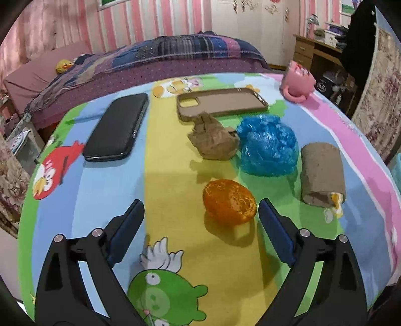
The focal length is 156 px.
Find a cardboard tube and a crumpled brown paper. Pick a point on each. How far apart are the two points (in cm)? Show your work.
Cardboard tube: at (321, 175), depth ≈ 10.5 cm
Crumpled brown paper: at (214, 139), depth ≈ 15.0 cm
Offset across the image ≈ 9.9 cm
Depth offset = 15.0 − 10.5 = 4.5 cm
Distance = √(offset across the image² + depth offset²) = √(9.9² + 4.5²) = 10.9 cm
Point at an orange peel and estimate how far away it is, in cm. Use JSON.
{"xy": [229, 204], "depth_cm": 10.8}
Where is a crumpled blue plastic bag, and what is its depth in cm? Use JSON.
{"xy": [269, 145], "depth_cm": 12.7}
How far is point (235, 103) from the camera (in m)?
0.244
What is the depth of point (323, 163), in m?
0.110
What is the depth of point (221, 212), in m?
0.108
